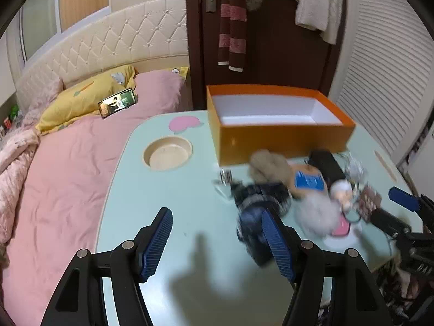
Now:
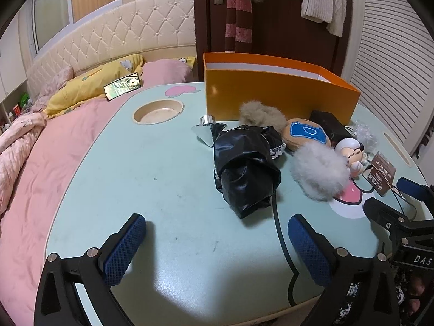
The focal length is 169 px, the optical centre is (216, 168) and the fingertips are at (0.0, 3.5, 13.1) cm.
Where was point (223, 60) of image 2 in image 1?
[227, 91]
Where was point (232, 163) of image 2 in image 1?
[254, 232]
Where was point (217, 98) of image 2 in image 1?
[228, 149]
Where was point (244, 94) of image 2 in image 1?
[254, 143]
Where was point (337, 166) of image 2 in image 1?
[331, 214]
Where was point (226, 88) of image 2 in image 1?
[237, 141]
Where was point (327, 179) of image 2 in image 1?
[321, 227]
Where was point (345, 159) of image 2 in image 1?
[338, 204]
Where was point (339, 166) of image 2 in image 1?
[332, 214]
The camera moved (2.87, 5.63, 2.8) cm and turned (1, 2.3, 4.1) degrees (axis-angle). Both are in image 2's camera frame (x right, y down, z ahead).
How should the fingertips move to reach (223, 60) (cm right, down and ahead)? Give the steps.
Match in image 1: (227, 91)
Lens distortion: too large to triangulate
Depth by eye ~ 24.5 cm
Right of the camera ~ 1.2 cm
Down from the camera ~ -18.5 cm
Offset = (right, down, depth) - fingertips = (1.2, -18.5, 24.5) - (0.0, 3.5, 13.1) = (1.2, -22.0, 11.4) cm
Would the fingertips close on that exact spot? no
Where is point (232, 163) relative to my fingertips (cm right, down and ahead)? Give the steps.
Match in image 1: (254, 232)
Lens distortion: too large to triangulate
Depth by eye ~ 10.8 cm
Right of the camera = (x - centre x) * depth / focal length = (232 - 216) * 10.8 / 169 = 1.0 cm
Down from the camera = (y - centre y) * depth / focal length = (163 - 168) * 10.8 / 169 = -0.3 cm
Offset = (right, down, depth) - fingertips = (1.0, -0.3, 10.8) - (0.0, 3.5, 13.1) = (1.0, -3.8, -2.3) cm
Would the fingertips close on that exact spot? no
